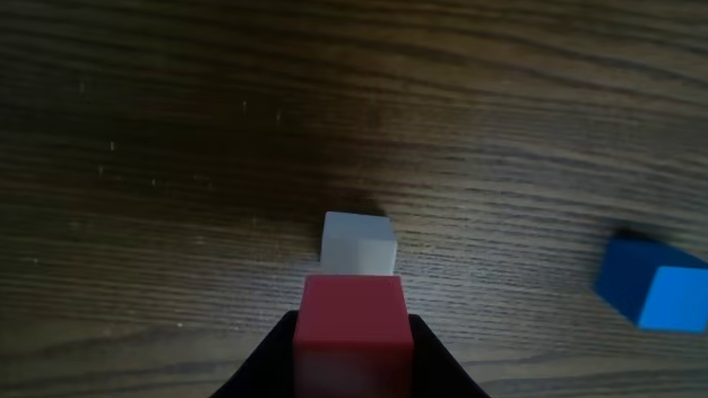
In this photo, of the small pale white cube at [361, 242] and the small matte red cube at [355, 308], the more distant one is the small pale white cube.
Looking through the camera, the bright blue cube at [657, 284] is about 13.4 cm away.
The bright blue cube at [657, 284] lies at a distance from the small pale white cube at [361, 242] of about 11.0 cm.
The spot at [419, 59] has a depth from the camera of 13.5 cm.
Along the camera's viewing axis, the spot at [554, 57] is 13.6 cm out.
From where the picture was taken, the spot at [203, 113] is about 13.8 cm away.
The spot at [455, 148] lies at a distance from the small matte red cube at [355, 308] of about 8.2 cm.
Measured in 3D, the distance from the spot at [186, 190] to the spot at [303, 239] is 5.1 cm.
